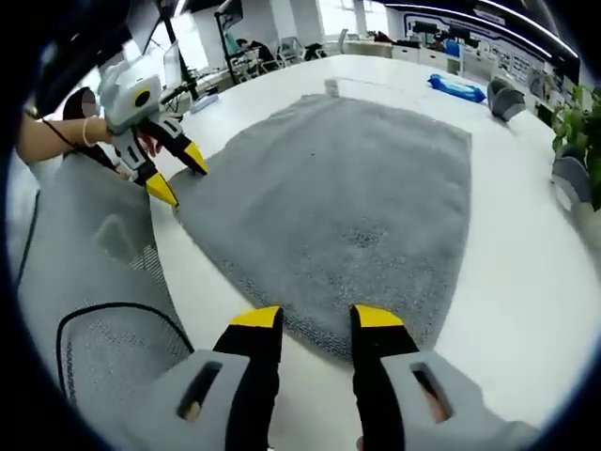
What's the camera's distance to the spot at pixel column 338, row 265? Measure in centimeters.
14.8 cm.
Depth ordering question: the spot at pixel column 397, row 347 in front of the spot at pixel column 451, row 294 relative to the camera? Return a boolean.
True
Give the 3D distance separating the spot at pixel column 361, row 143 and the spot at pixel column 397, row 347. Measure in centimeters.
23.0 cm.
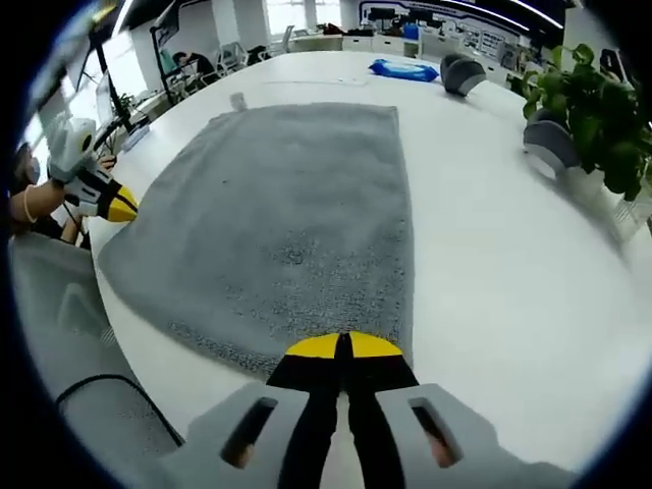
What's the camera's distance to the spot at pixel column 170, row 309? Measure in centimeters.
13.0 cm.
Depth ordering question: the spot at pixel column 481, row 362 in front of the spot at pixel column 482, row 300 relative to the camera? Return a boolean.
True
Give the 3D distance separating the spot at pixel column 335, row 234 and the spot at pixel column 482, row 300. Measure in centimeters.
12.2 cm.
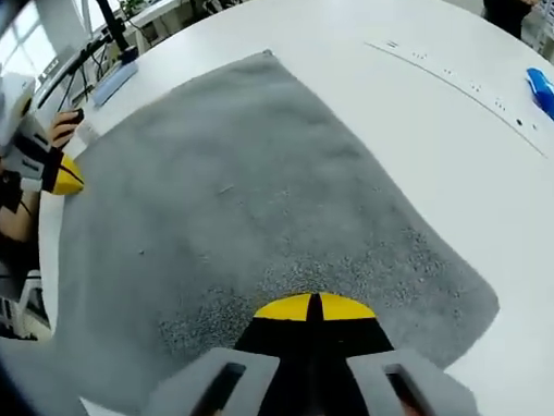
What's the camera's distance to the spot at pixel column 128, row 301? Measure in centimeters.
13.9 cm.
Depth ordering question: the spot at pixel column 254, row 53 in front of the spot at pixel column 195, row 357 relative to the camera? Return a boolean.
False
Give the 3D distance separating the spot at pixel column 263, row 212 and the spot at pixel column 483, row 83. Measure in centimeters.
32.1 cm.
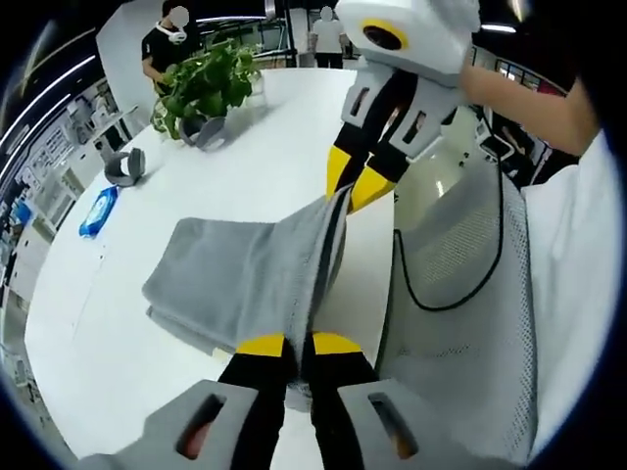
What's the camera's distance to the spot at pixel column 171, row 122? Measure in centimeters.
46.6 cm.
Depth ordering question: the spot at pixel column 380, row 67 in front of the spot at pixel column 173, row 165 relative to the camera? Return a boolean.
True
Give the 3D distance separating the spot at pixel column 380, row 67 and the spot at pixel column 232, row 68. Measure in centimeters.
59.2 cm.
